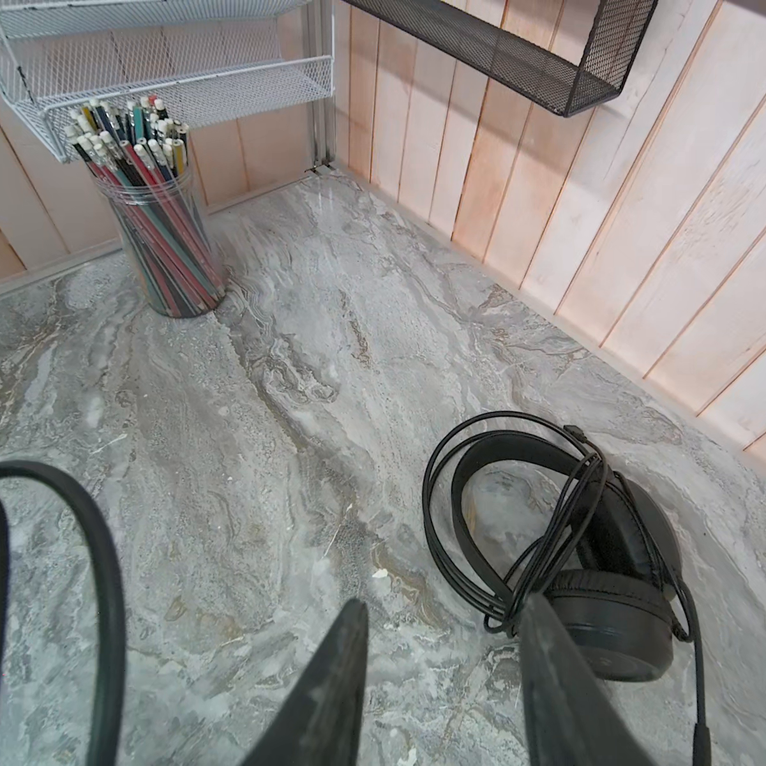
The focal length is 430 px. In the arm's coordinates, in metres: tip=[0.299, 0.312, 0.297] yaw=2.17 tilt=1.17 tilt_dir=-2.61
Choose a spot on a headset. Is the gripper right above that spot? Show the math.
Headset: pixel (610, 599)
Where the gripper would land: (377, 715)
Offset right in the image ≈ 0.147 m
Offset up in the image ≈ 0.054 m
Image right, in the arm's axes = (cos(yaw), sin(yaw)) = (cos(2.17), sin(2.17)) = (-0.564, 0.826)
Image up, in the arm's axes = (-sin(yaw), cos(yaw)) = (-0.826, -0.564)
Move = offset right × image right + offset up × image up = 0.147 × (-0.564, 0.826) + 0.054 × (-0.826, -0.564) = (-0.128, 0.091) m
Goal = tip + move = (0.299, 0.312) + (-0.128, 0.091) = (0.171, 0.403) m
Distance to move = √((-0.128)² + 0.091²) = 0.157 m
Lined up (within 0.02 m)? 0.157 ≥ 0.02, so no
